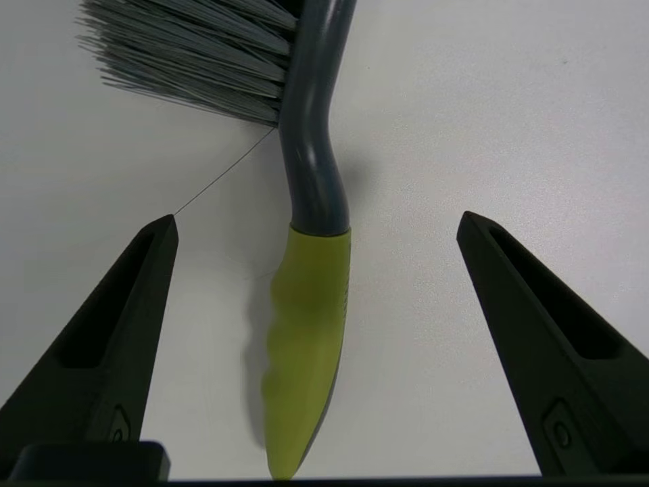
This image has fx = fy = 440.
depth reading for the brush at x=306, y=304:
154mm
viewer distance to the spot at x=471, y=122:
167mm
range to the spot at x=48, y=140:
165mm
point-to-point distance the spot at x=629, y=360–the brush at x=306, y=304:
97mm
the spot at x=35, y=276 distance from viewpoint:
179mm
